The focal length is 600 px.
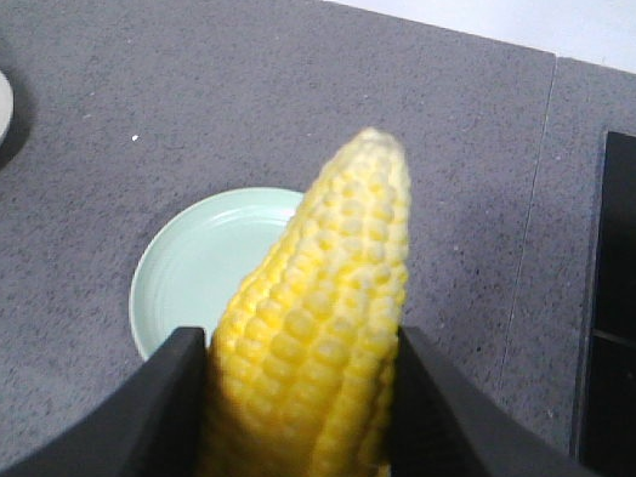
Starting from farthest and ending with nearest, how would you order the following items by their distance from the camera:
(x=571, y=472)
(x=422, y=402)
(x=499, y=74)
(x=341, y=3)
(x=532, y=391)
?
1. (x=341, y=3)
2. (x=499, y=74)
3. (x=532, y=391)
4. (x=422, y=402)
5. (x=571, y=472)

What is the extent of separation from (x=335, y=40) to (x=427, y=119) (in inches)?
6.21

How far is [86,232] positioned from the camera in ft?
1.700

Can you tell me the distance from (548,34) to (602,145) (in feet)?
0.496

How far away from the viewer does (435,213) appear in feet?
1.766

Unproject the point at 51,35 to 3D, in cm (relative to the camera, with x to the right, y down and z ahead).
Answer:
(-30.9, -23.6, 68.5)

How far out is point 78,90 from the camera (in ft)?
2.068

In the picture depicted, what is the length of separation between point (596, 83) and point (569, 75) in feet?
0.091

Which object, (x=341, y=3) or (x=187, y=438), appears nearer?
(x=187, y=438)

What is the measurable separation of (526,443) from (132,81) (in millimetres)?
633

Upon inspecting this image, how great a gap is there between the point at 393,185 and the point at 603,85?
622mm

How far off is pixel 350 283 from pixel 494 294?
0.414m

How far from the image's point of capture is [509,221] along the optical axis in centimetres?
53.5

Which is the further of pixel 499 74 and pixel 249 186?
pixel 499 74

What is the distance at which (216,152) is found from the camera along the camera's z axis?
0.577m

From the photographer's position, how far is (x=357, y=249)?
0.339 ft

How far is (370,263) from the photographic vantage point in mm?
103

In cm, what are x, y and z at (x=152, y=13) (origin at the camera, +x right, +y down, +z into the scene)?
(-19.9, -27.0, 71.0)

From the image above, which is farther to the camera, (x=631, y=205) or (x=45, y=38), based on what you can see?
(x=45, y=38)

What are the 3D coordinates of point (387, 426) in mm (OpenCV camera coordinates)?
(12, 34, 109)

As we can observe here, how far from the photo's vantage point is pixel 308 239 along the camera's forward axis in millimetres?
106

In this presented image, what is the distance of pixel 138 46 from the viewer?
0.674m

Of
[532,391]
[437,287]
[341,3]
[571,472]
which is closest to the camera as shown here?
[571,472]
